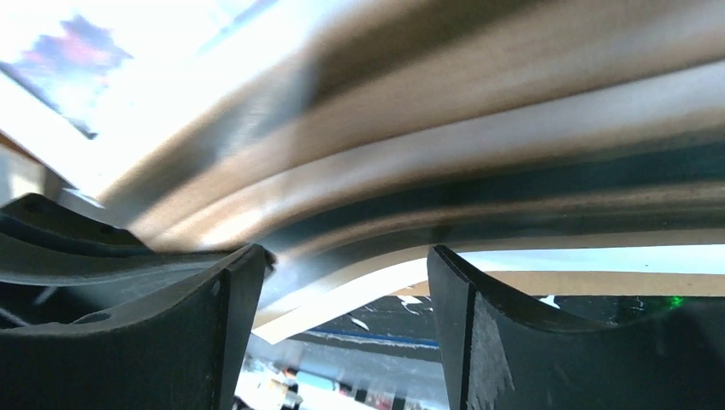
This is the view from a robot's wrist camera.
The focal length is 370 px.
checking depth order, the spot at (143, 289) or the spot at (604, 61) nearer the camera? the spot at (604, 61)
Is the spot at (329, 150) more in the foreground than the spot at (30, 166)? yes
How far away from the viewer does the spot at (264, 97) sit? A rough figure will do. 11 centimeters
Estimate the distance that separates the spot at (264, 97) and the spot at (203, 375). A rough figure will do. 8 centimeters
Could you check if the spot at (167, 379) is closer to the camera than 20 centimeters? yes
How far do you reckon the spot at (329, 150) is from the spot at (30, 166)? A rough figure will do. 16 centimeters
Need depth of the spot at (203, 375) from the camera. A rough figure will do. 9 centimeters
